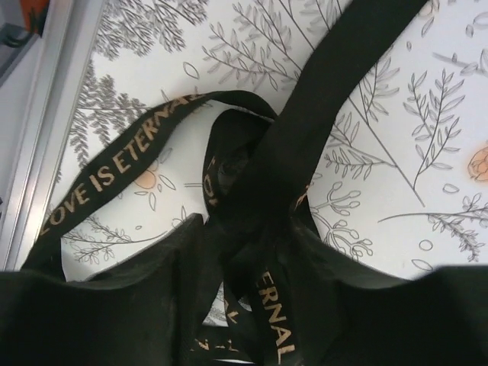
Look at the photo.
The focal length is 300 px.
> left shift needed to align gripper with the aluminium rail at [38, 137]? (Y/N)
Y
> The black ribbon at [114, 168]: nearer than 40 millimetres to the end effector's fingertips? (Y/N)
N
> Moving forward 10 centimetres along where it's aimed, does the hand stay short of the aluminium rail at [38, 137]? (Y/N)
N
